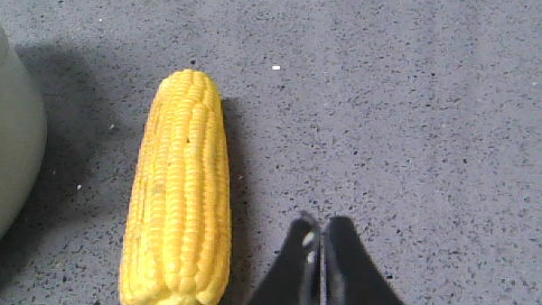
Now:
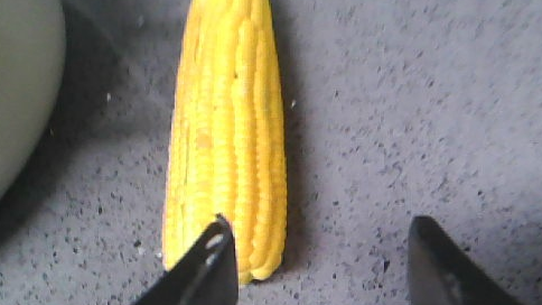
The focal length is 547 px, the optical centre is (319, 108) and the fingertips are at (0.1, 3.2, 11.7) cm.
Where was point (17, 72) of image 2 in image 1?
[4, 150]
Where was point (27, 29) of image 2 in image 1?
[16, 117]
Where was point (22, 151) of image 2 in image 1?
[1, 224]
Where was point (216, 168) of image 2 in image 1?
[168, 208]
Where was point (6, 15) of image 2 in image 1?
[0, 101]
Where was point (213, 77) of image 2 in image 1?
[169, 143]
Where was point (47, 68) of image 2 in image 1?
[29, 154]
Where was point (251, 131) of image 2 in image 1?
[199, 180]
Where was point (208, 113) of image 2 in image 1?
[164, 169]
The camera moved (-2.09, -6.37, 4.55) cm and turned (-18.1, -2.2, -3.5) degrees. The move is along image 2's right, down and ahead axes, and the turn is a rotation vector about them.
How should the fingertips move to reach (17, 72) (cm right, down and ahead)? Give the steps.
Match in image 1: (4, 150)
Lens distortion: small
Corrected for the turn = (4, 150) rotated by (18.1, 2.2, 3.5) degrees = (25, -44)
Disparity in y = -44 − 72 = -116 px
Pixels from centre = -44 − 108 = -152 px
Depth = (focal length × move down − pixels from centre × move ahead) / disparity = (547 × (-6.37) − (-152) × 4.55) / (-116) = (-3484.39 − (-691.6)) / (-116) = -2792.79 / (-116) = 24.1 cm
Right of the camera ≈ -13.1 cm
Down from the camera ≈ -1.6 cm
From the fingertips = (right, down, depth) − fingertips = (-13.1, -1.6, 24.1) − (0.1, 3.2, 11.7) = (-13.2, -4.8, 12.4) cm
Between the fingers? no
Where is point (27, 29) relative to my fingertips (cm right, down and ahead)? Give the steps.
Match in image 1: (16, 117)
Lens distortion: small
Corrected for the turn = (16, 117) rotated by (18.1, 2.2, 3.5) degrees = (34, -78)
Disparity in y = -78 − 29 = -107 px
Pixels from centre = -78 − 108 = -186 px
Depth = (focal length × move down − pixels from centre × move ahead) / disparity = (547 × (-6.37) − (-186) × 4.55) / (-107) = (-3484.39 − (-846.3)) / (-107) = -2638.09 / (-107) = 24.7 cm
Right of the camera = (x − centre x) × depth / focal length = (27 − 319) × 24.7 / 547 = -13.2 cm
Down from the camera = (y − centre y) × depth / focal length = (29 − 108) × 24.7 / 547 = -3.6 cm
From the fingertips = (right, down, depth) − fingertips = (-13.2, -3.6, 24.7) − (0.1, 3.2, 11.7) = (-13.3, -6.8, 13.0) cm
Between the fingers? no
